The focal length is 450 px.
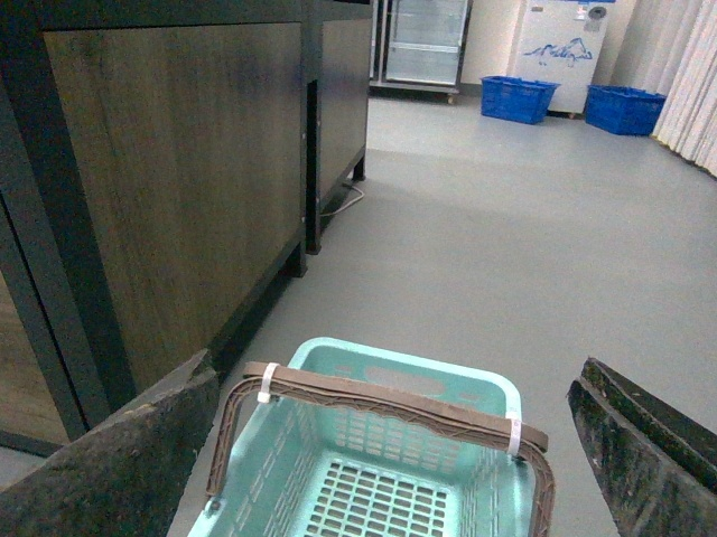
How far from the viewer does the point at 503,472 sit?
1.466ft

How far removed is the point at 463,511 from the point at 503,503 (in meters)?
0.167

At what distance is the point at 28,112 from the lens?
32.8cm

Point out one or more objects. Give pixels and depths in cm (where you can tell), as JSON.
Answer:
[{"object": "basket", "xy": [403, 368], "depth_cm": 57.7}, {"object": "glass-door fridge", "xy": [425, 44]}, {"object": "handle", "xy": [392, 401], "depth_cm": 37.1}]

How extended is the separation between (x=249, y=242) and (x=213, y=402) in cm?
70.1

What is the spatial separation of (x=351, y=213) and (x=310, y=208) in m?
0.342

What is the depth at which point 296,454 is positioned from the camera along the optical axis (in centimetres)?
56.6

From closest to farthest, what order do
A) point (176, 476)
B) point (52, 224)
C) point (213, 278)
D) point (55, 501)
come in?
1. point (55, 501)
2. point (176, 476)
3. point (52, 224)
4. point (213, 278)

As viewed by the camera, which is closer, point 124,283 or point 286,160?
point 124,283

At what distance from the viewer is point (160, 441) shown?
8.0cm

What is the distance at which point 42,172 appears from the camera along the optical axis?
0.349m

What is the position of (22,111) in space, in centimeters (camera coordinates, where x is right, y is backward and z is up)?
(-24.6, -32.4, 12.0)

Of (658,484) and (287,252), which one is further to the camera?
(287,252)

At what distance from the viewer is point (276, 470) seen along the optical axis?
1.663ft

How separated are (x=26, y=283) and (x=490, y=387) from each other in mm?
507

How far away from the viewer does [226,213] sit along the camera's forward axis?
676 mm

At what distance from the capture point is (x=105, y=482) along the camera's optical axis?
2.65 inches

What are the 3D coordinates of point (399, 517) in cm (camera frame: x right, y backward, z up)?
(5.5, -59.0, -32.3)
